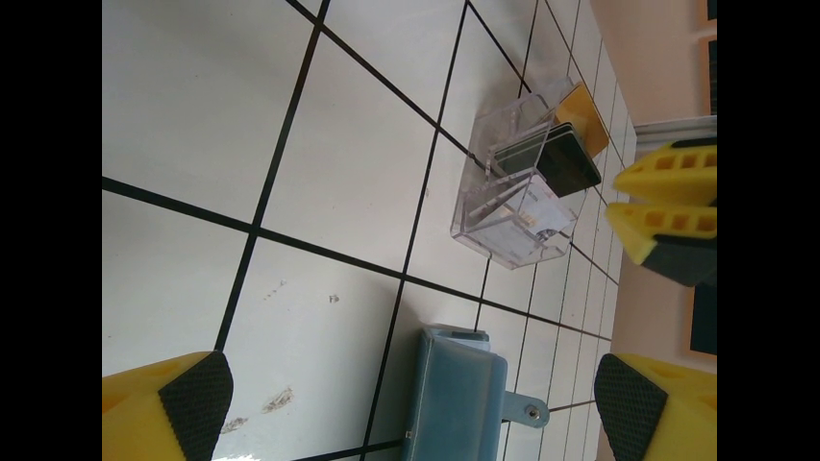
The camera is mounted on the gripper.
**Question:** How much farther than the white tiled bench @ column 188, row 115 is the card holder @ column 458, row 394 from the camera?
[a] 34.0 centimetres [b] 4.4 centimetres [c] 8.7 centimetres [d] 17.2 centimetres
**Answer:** [c]

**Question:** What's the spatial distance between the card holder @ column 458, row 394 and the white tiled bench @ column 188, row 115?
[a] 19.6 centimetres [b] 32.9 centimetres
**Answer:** [a]

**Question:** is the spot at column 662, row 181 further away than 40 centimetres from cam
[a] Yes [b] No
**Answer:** [b]

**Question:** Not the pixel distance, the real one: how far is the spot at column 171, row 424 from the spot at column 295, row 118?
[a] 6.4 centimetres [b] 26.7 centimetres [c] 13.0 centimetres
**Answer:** [c]

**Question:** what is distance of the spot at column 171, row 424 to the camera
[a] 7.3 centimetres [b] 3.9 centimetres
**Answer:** [a]

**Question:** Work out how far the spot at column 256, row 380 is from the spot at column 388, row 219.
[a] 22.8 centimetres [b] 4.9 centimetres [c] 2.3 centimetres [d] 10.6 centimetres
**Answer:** [d]

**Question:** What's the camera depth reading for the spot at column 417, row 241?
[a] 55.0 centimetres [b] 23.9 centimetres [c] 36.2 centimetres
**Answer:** [b]

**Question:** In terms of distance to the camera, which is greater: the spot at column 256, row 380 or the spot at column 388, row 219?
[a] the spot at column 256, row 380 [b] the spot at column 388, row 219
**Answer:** [b]

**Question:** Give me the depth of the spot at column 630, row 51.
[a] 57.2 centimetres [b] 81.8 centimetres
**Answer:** [a]

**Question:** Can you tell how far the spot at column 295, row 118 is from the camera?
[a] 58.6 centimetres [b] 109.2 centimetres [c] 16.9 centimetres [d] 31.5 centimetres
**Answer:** [c]

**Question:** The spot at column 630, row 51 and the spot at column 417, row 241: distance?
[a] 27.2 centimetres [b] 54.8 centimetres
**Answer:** [b]

